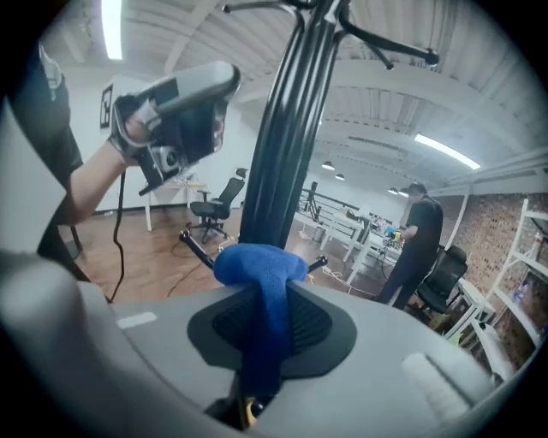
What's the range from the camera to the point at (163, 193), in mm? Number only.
2203
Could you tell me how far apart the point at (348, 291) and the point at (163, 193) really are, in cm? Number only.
381.3
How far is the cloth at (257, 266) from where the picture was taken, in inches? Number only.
3.8
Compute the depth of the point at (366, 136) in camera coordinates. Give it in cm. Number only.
258.4
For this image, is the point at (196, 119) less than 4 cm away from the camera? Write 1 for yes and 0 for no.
0
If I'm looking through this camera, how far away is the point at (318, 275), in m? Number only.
1.767
